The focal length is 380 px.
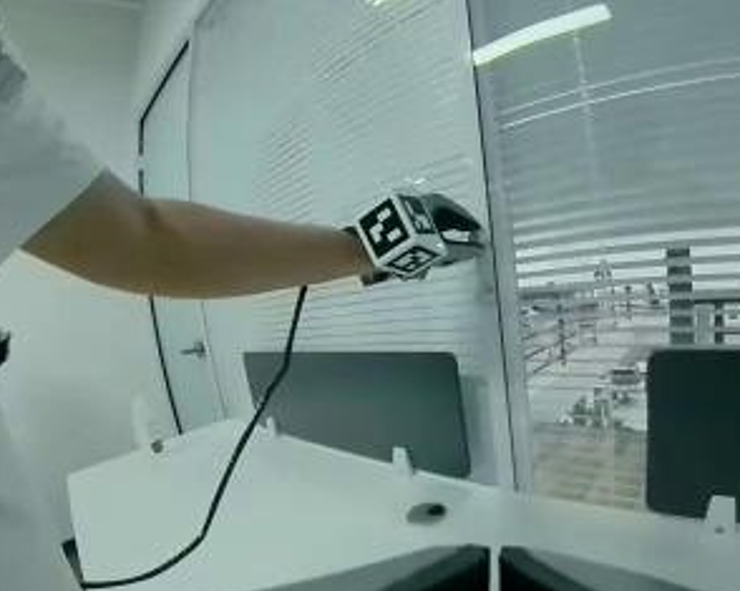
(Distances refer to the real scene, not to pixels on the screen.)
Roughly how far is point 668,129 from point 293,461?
97.9 cm

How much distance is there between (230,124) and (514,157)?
103.5cm

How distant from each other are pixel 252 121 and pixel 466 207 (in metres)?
0.815

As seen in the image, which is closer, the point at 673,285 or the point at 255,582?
the point at 673,285

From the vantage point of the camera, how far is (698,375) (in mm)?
329

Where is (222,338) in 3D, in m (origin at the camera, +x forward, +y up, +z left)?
(1.385, -0.140, 0.524)

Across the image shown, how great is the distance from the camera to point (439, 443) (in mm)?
646

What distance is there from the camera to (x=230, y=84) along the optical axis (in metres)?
1.266

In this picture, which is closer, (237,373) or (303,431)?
(303,431)

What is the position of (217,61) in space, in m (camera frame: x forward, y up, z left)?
(1.362, 0.852, 0.595)

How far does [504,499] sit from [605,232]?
44.4 cm

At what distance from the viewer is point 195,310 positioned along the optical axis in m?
1.626

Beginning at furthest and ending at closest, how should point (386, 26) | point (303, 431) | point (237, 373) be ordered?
point (237, 373) > point (303, 431) > point (386, 26)

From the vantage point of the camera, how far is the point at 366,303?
2.626 ft

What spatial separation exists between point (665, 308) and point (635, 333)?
0.054m

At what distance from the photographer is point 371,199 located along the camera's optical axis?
0.778 m

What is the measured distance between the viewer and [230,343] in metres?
1.338

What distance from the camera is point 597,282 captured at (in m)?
0.459

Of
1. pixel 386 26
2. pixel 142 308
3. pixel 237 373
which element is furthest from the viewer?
pixel 142 308

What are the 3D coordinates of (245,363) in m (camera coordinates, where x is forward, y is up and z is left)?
(1.195, -0.199, 0.387)

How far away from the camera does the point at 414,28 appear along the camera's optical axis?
0.683 meters

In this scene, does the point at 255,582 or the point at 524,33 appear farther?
the point at 524,33

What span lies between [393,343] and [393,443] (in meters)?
0.203
